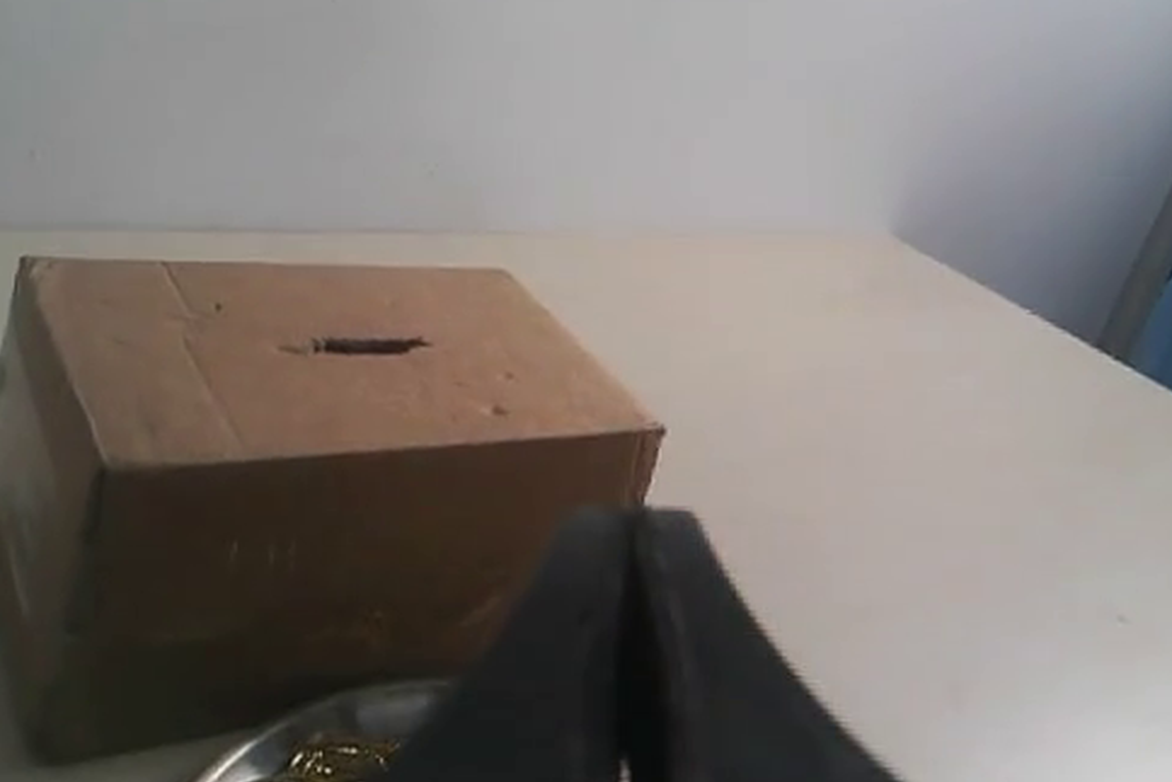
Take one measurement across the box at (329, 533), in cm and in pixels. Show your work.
Real size: about 15.6 cm
Edge pixels: (278, 263), (358, 682)
Size in the image = sqrt((358 - 278)^2 + (682 - 263)^2) = 427 px
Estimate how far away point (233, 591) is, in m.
0.35
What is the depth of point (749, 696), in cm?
8.2
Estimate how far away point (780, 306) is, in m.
0.89
